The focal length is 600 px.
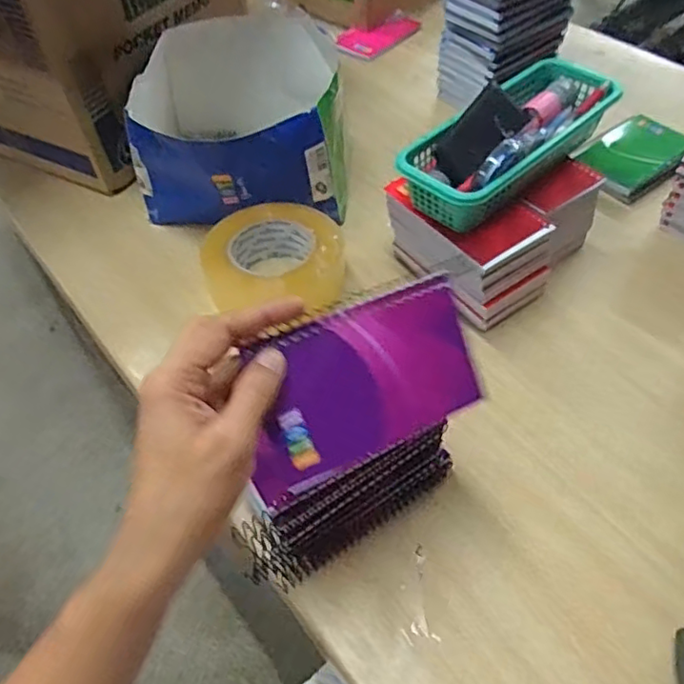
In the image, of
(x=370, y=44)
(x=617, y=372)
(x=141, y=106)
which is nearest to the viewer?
(x=617, y=372)

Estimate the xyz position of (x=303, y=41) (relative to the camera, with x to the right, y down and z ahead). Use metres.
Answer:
(-0.044, -0.345, 0.688)

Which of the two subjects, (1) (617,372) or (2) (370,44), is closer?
(1) (617,372)

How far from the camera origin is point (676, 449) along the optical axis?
18.85 inches

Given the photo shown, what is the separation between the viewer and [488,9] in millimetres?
688

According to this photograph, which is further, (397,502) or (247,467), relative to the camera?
(397,502)

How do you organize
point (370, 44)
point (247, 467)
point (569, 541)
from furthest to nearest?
point (370, 44) → point (569, 541) → point (247, 467)

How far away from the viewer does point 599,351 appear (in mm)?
552

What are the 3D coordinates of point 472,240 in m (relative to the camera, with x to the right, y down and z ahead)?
(0.110, -0.085, 0.503)

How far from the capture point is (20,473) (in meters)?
1.611

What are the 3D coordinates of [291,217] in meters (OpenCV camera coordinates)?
(-0.050, -0.125, 0.601)

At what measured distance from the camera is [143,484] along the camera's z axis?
0.271 m

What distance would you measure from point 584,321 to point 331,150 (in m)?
0.301

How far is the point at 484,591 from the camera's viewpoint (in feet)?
1.360

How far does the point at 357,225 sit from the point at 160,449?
0.484m

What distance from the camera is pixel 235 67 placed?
746 mm

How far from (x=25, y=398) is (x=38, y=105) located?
1276mm

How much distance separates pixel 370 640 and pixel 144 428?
0.224 meters

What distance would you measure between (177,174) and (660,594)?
0.555 meters

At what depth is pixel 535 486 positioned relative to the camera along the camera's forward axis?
17.96 inches

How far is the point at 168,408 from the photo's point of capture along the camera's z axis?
27.2cm

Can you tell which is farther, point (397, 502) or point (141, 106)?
point (141, 106)

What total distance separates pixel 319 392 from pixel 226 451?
0.218 feet
